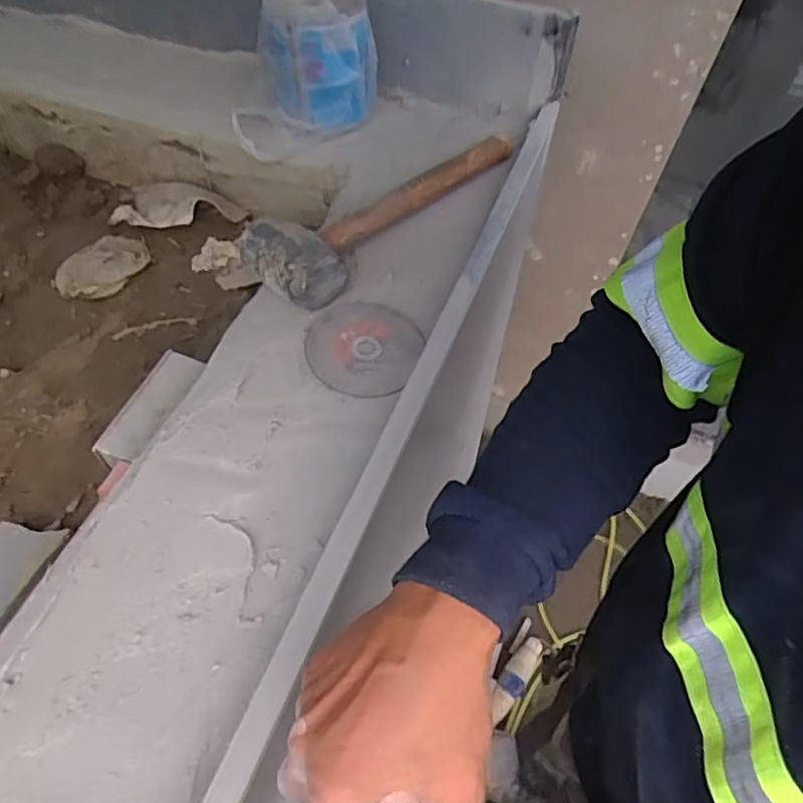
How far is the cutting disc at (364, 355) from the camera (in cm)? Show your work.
Edges: (303, 346), (424, 346)
True span across the view ≈ 10.6 cm
Span in pixels = 424 - 303 = 121 px
Focal length ≈ 620 px
Distance from the camera = focal length · true span / span in pixels = 620 · 10.6 / 121 = 54.3 cm
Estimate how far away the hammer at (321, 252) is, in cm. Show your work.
Edges: (238, 247), (515, 148)
True span across the view ≈ 29.8 cm
Span in pixels = √((515 - 238)² + (247 - 148)²) = 294 px
Distance from the camera = focal length · true span / span in pixels = 620 · 29.8 / 294 = 62.8 cm
